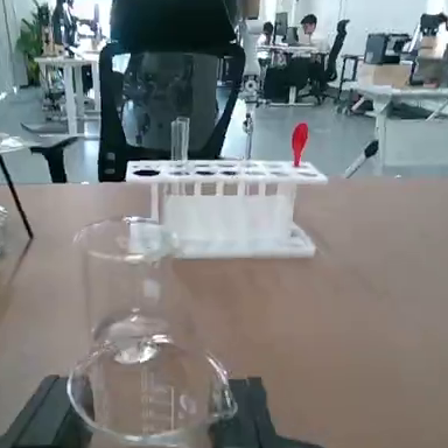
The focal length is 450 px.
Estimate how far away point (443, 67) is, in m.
2.357
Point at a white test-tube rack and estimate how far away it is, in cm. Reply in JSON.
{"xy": [225, 208], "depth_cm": 52.3}
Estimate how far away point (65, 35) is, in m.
4.553
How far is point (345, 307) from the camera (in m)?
0.441
